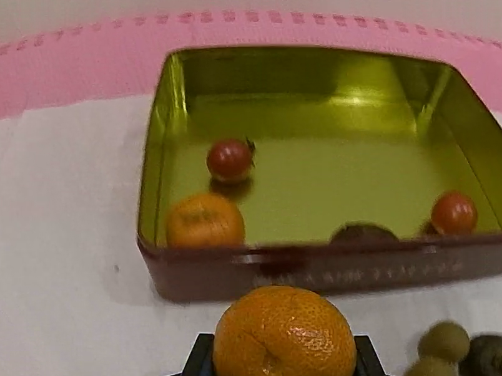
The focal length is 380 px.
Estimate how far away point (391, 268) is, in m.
0.192
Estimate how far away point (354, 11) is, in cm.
39.2
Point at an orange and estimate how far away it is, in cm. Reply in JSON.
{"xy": [285, 347], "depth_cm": 9.5}
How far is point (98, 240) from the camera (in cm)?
21.5
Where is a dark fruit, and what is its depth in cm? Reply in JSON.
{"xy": [489, 366], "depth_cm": 17.4}
